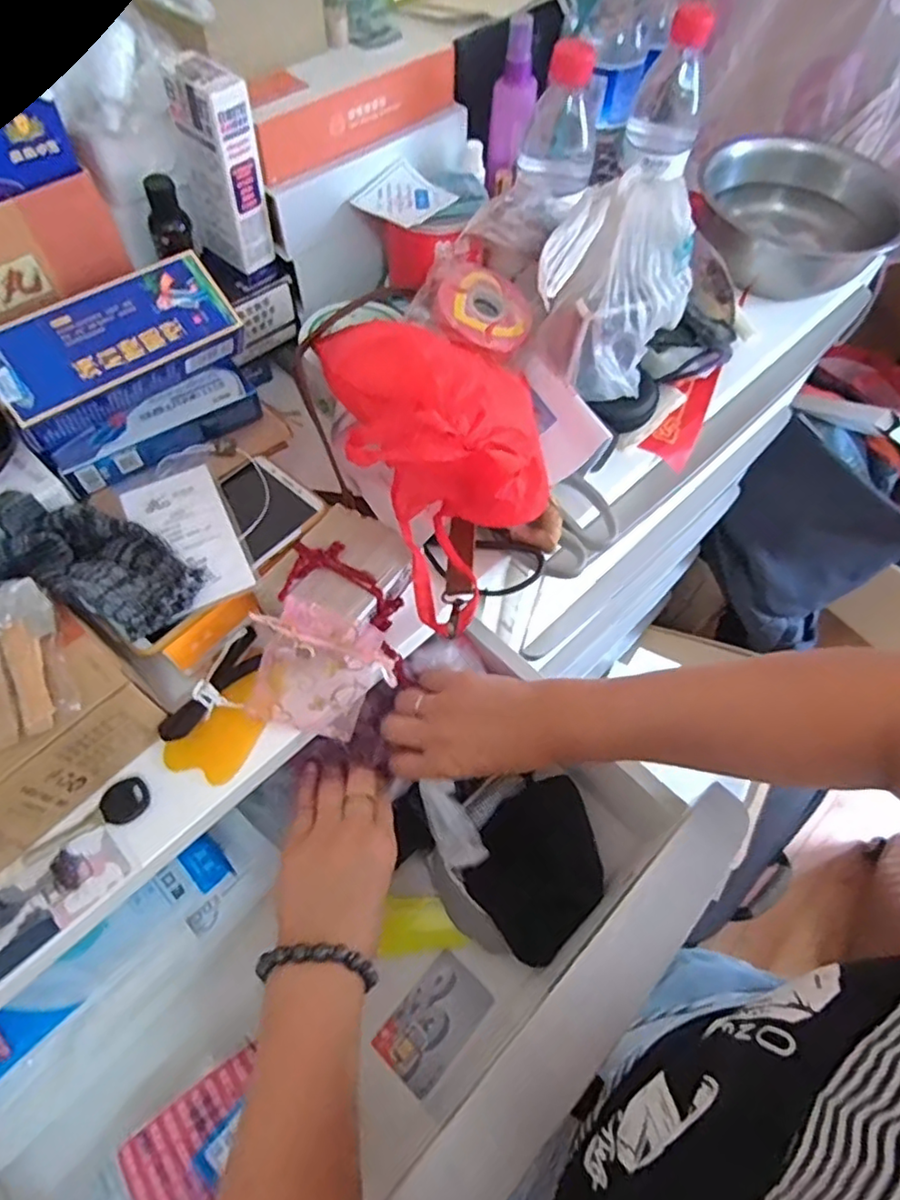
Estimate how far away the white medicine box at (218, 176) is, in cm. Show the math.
Edges: (198, 53), (245, 274)
True span ≈ 16.2 cm
Span in pixels = √((245 - 198)² + (274 - 53)²) = 226 px
Focal length ≈ 640 px
Distance = focal length × true span / span in pixels = 640 × 16.2 / 226 = 45.9 cm
